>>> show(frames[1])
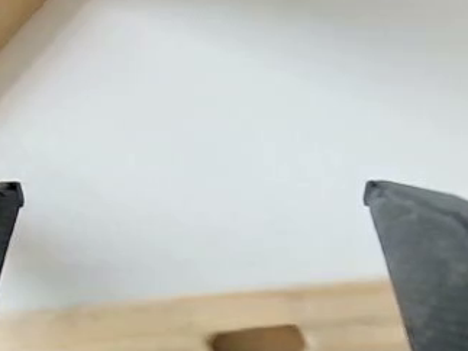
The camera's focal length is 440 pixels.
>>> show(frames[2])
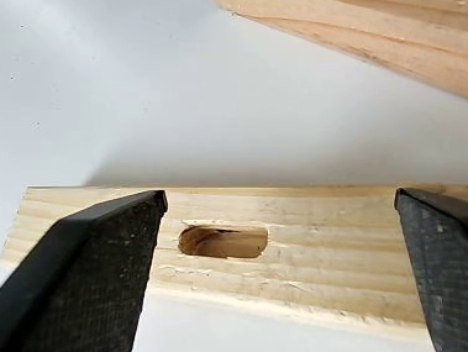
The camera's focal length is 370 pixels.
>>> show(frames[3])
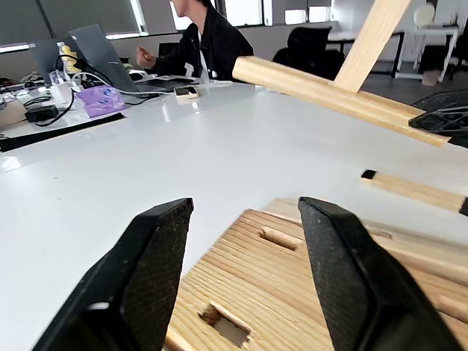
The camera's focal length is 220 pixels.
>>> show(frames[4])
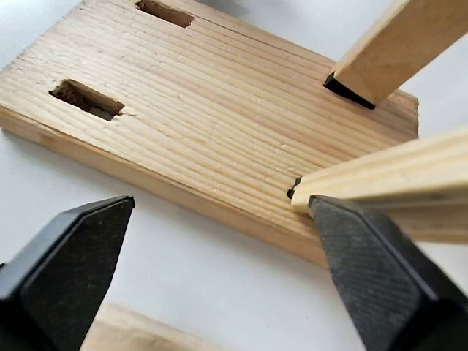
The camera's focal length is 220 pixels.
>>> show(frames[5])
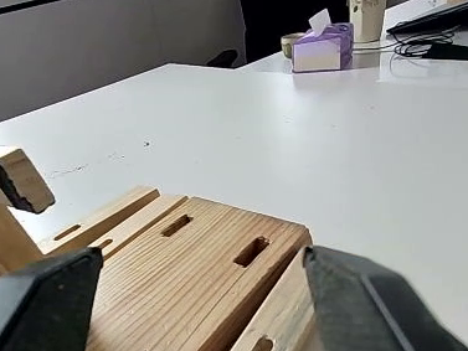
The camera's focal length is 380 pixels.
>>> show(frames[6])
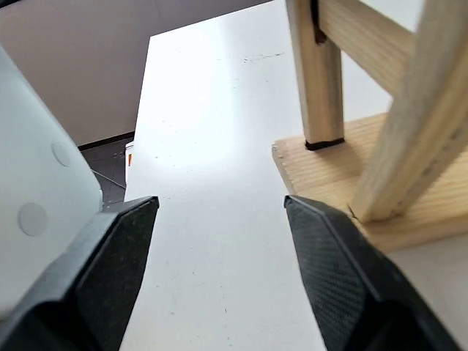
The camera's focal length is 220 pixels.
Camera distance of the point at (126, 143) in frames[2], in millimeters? About 196 mm.
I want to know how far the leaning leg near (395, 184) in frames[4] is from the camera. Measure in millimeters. About 76 mm.
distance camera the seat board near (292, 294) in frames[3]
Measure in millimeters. About 159 mm.
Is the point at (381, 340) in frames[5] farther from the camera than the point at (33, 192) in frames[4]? No.
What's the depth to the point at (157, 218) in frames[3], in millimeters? About 71 mm.
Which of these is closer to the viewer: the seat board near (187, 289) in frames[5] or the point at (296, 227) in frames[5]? The seat board near (187, 289) in frames[5].
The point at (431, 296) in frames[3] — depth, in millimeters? About 152 mm.
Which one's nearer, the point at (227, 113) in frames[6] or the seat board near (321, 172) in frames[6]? The seat board near (321, 172) in frames[6].
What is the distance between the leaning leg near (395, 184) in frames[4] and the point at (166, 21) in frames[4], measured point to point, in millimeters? About 192 mm.
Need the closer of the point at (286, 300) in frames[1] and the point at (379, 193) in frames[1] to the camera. The point at (379, 193) in frames[1].
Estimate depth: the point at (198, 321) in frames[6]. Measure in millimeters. About 167 mm.
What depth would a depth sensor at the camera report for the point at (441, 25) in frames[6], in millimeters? About 71 mm.
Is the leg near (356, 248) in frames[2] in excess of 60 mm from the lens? Yes.
